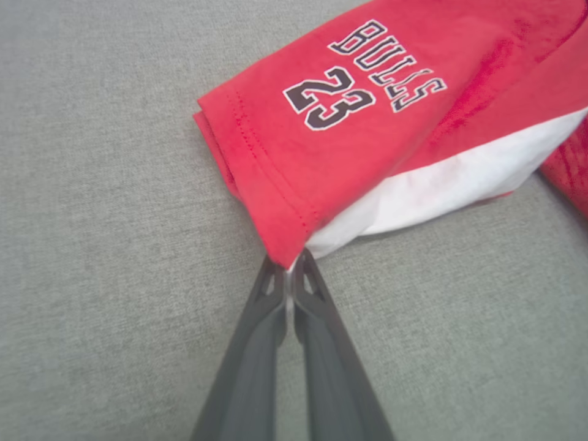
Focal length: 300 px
Operator: How far is the shorts near column 392, row 122 from me, looking through this camera, in centimeters? Write numbers in words.
Robot: thirteen centimetres
Operator: Tell me if the spot at column 375, row 133 is farther away than the spot at column 371, row 30.
Robot: no
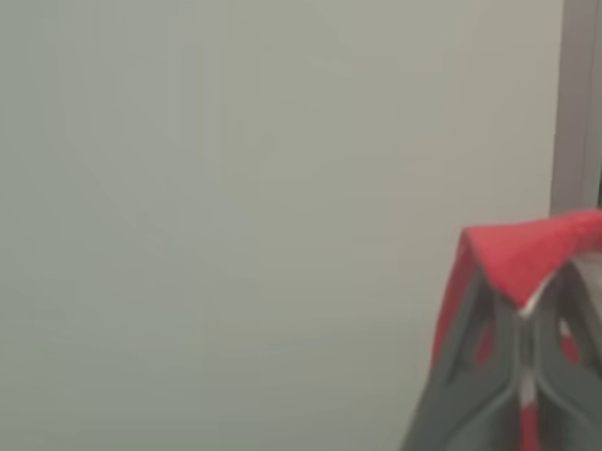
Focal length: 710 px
Operator: How far is the pale wall near column 45, row 32 from me, looking through this camera, in centimeters? Write numbers in words.
Robot: thirty-six centimetres
Operator: Tell me if the spot at column 321, row 41 is farther away than the spot at column 13, row 343.
Robot: no
